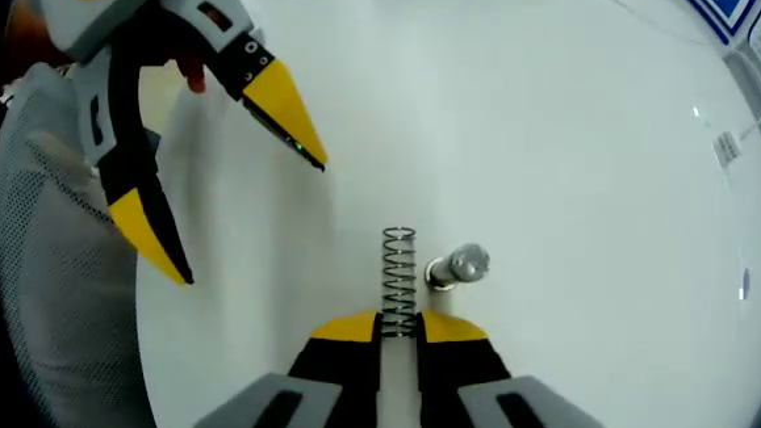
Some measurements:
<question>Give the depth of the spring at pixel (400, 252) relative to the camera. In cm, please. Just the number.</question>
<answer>13</answer>
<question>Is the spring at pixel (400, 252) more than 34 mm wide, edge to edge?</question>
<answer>no</answer>
